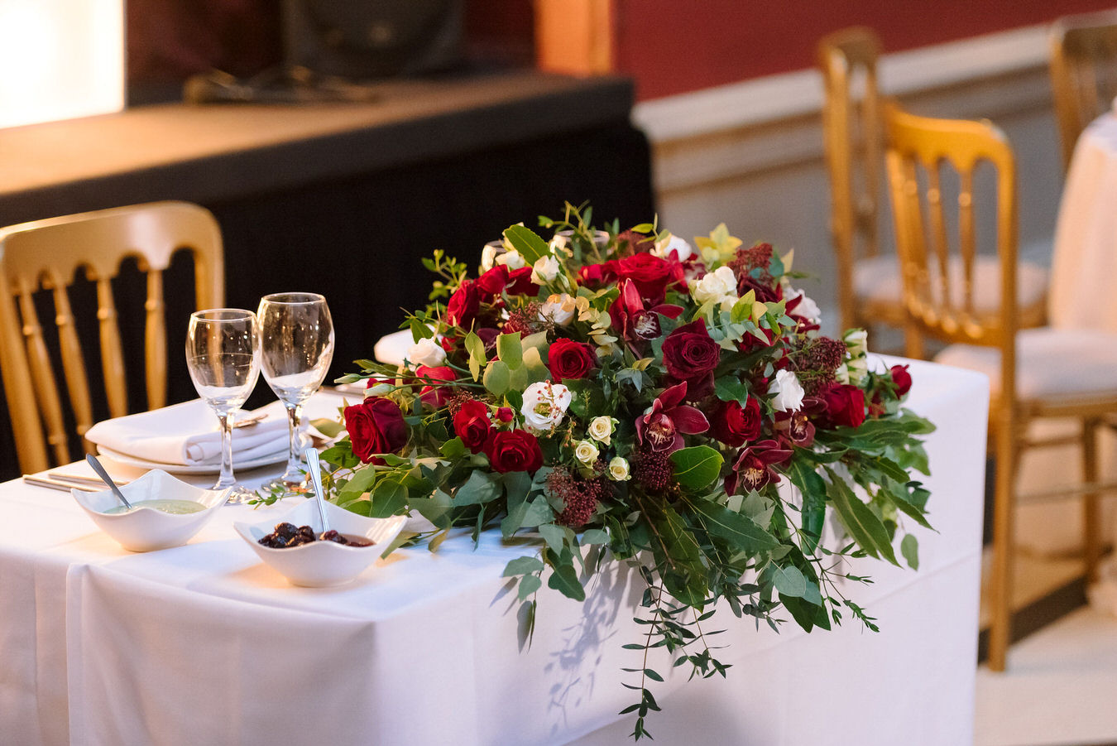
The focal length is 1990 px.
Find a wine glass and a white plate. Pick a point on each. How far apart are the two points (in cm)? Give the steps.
Wine glass: pixel (225, 373), depth ≈ 188.0 cm
White plate: pixel (194, 468), depth ≈ 198.6 cm
Offset across the image ≈ 10.6 cm
Depth offset = 198.6 - 188.0 = 10.6 cm
Total distance = √(offset across the image² + depth offset²) = √(10.6² + 10.6²) = 15.0 cm
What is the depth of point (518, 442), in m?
1.726
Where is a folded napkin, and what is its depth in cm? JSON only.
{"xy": [188, 435], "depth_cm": 200.1}
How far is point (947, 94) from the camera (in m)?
5.333
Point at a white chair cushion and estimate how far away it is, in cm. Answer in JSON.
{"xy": [985, 282], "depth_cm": 391.9}
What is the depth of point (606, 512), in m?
1.761
